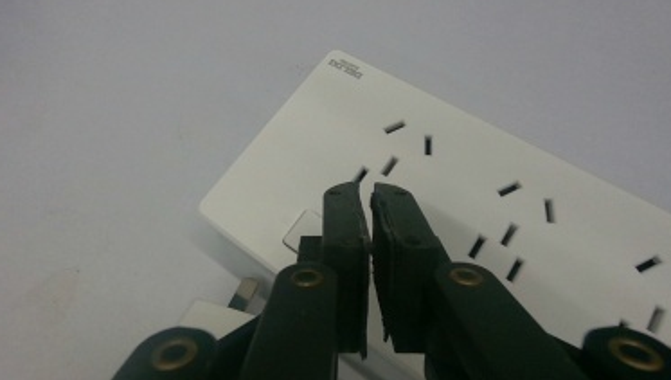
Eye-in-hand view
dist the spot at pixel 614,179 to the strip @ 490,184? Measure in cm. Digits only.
6.1
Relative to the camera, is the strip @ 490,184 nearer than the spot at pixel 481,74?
yes
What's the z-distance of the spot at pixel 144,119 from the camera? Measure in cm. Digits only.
18.1
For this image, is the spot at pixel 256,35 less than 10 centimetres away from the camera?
no
